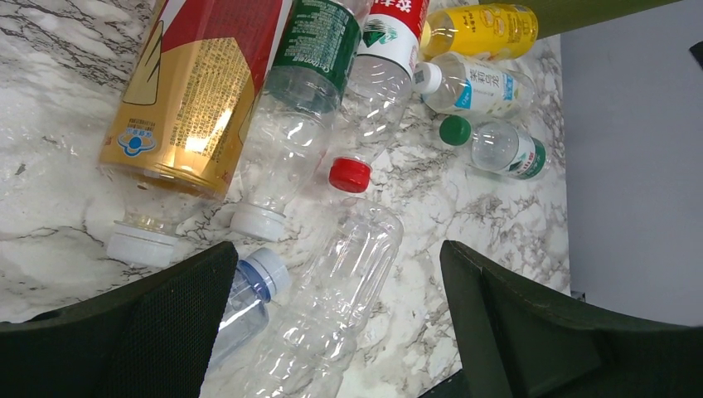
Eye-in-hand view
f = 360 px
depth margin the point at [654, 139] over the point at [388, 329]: 0.305 m
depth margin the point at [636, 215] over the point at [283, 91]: 0.464 m
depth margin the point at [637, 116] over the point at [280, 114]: 0.460 m
